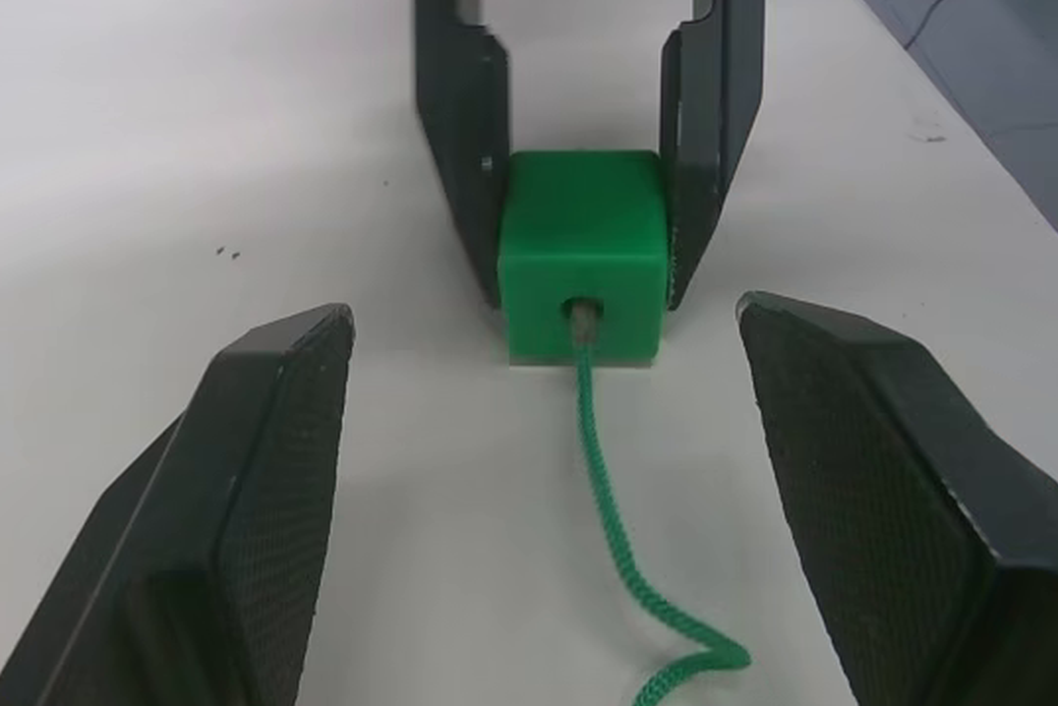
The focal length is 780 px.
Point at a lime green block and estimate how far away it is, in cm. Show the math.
Location: (585, 211)
Opposite edges: (500, 257), (667, 257)
Apparent span = 667 - 500 = 167 px
True span ~ 2.8 cm
Depth = focal length * true span / apparent span = 780 * 2.8 / 167 = 13.1 cm
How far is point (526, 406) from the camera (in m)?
0.145
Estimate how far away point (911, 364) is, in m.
0.070
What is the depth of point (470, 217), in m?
0.140
